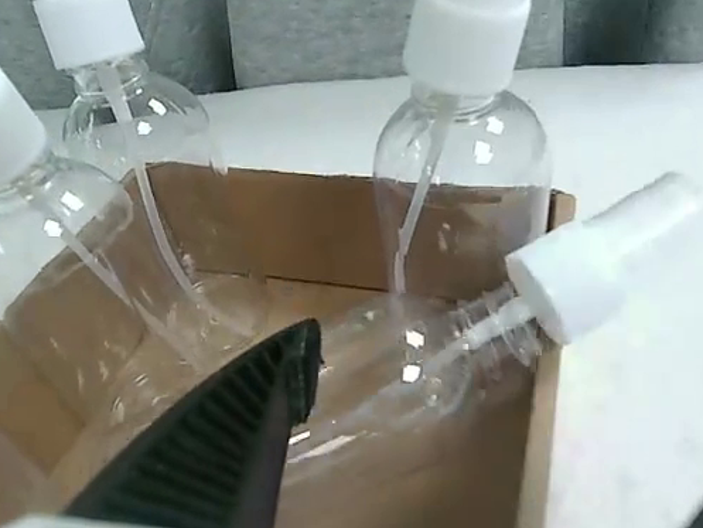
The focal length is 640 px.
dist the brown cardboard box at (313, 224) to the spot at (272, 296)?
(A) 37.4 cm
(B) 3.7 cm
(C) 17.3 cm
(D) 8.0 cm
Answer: B
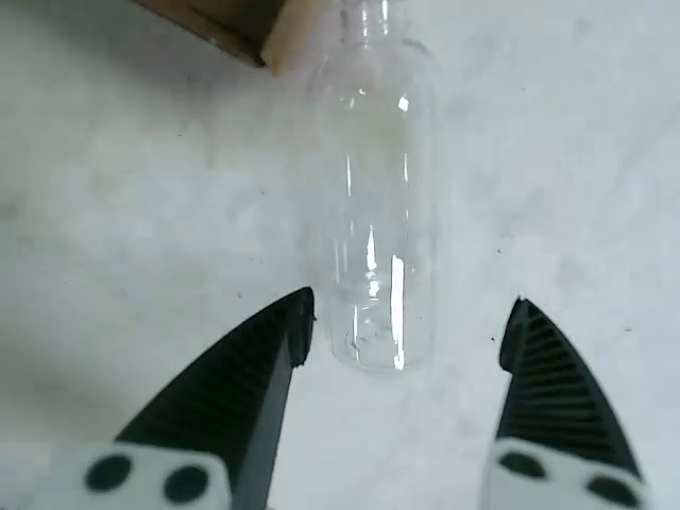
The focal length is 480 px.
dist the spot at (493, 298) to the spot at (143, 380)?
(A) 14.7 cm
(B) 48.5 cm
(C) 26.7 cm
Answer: A
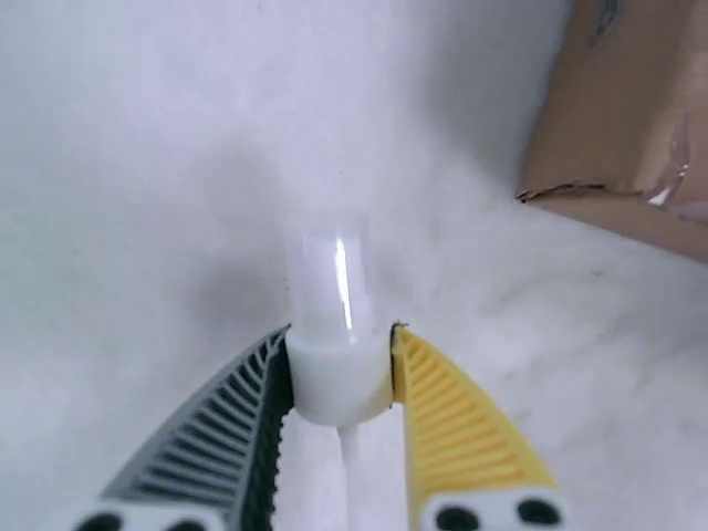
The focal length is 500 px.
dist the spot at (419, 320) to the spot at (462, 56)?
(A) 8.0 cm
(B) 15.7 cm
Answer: A
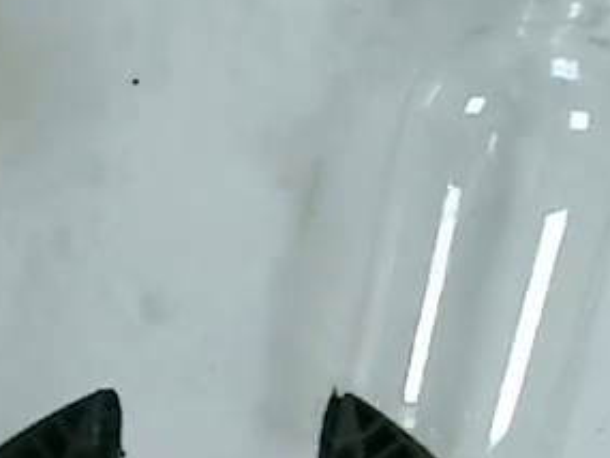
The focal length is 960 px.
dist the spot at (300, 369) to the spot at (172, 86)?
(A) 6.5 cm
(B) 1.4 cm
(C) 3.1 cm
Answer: A
